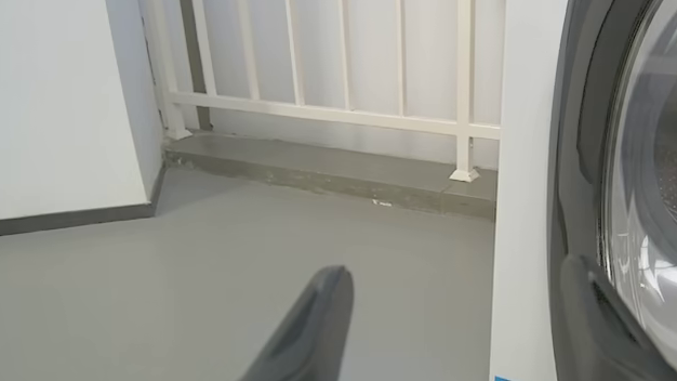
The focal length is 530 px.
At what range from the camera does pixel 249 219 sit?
1.45 metres

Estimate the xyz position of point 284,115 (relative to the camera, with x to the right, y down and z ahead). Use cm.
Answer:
(-14.7, -21.2, 157.2)

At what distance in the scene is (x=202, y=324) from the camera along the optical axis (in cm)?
102.7

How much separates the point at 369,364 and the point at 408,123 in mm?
692

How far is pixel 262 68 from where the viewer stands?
1.59 meters

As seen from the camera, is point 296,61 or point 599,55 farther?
point 296,61

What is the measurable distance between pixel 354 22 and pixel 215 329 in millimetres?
798

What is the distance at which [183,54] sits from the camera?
1.72 m

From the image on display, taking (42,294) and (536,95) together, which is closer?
(536,95)

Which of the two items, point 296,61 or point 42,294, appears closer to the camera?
point 42,294

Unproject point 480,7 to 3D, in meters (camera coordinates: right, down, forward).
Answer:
(0.319, -0.424, 1.180)

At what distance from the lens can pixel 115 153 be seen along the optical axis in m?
1.47

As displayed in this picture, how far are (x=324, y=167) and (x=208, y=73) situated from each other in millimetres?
459

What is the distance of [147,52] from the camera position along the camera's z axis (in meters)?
1.66

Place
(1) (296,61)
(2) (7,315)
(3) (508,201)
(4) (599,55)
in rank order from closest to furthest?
(4) (599,55), (3) (508,201), (2) (7,315), (1) (296,61)

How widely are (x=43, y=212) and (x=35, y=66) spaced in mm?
358

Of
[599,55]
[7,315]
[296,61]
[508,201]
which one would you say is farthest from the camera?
[296,61]

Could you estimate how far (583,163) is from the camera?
45.1 centimetres

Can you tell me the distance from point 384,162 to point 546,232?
3.381 ft

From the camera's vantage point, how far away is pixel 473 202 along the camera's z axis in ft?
4.23

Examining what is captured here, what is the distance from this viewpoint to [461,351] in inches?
33.85

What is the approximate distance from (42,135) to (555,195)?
1.31 metres

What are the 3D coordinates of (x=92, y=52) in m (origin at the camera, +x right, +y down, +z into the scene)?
(-0.564, -0.325, 1.391)
